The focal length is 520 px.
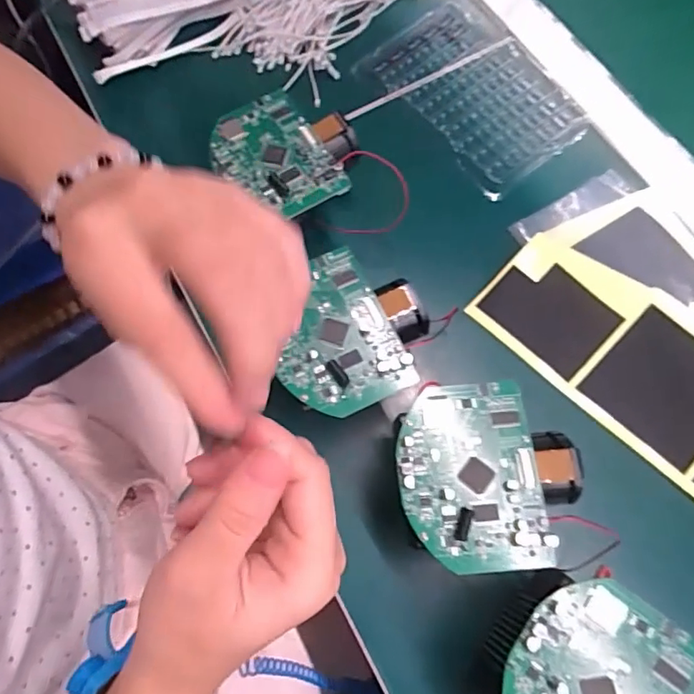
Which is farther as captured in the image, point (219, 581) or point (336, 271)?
point (336, 271)

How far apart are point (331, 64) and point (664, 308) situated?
0.313m

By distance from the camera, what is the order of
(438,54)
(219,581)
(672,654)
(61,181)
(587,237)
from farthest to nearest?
(438,54), (587,237), (672,654), (61,181), (219,581)

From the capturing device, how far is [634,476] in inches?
13.66

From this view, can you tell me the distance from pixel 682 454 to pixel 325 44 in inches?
15.97

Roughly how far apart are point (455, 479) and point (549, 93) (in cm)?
33.4

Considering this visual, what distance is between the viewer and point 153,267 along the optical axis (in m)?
0.145

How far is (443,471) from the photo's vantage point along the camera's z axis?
27.7 centimetres

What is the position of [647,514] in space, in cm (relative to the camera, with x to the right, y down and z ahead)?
(18.4, 10.2, 34.2)

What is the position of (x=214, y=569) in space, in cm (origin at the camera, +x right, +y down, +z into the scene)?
(-4.1, 6.8, 16.2)

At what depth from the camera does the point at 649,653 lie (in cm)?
25.8

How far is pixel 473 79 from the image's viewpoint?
43.5 cm

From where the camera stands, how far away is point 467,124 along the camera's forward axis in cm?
42.1

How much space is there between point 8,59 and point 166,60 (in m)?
0.201

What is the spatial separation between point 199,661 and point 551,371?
0.277 m

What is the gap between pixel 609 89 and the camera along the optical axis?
0.440 meters

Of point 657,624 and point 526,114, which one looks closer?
point 657,624

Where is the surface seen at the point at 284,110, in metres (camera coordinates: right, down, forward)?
(-0.043, -0.160, 0.344)

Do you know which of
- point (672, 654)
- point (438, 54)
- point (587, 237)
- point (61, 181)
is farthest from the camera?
point (438, 54)

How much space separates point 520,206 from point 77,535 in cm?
38.1

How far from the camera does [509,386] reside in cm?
29.1

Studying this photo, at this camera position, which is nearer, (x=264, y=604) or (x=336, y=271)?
(x=264, y=604)

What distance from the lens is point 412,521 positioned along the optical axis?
27.2 centimetres
